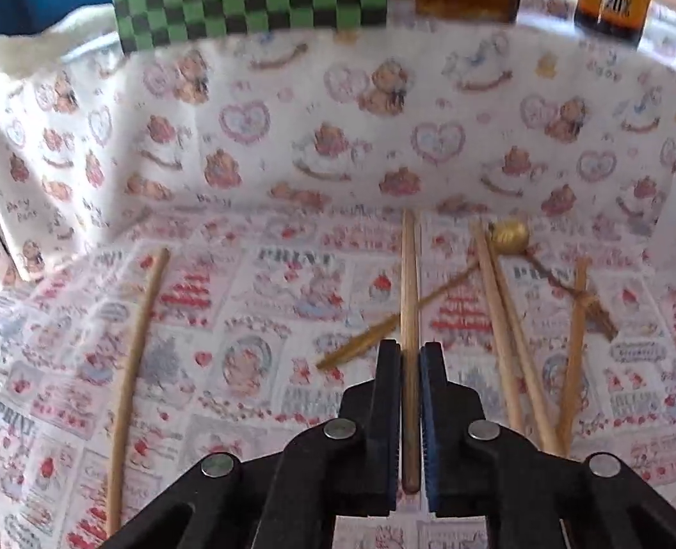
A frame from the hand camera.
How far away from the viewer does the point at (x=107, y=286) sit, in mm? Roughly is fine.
272 millimetres
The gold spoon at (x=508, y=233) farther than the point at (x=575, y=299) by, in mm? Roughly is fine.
35 millimetres
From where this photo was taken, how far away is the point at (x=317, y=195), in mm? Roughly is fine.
291 millimetres
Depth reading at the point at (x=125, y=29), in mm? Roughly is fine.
191 millimetres
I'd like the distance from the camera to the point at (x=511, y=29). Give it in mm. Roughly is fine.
195 millimetres
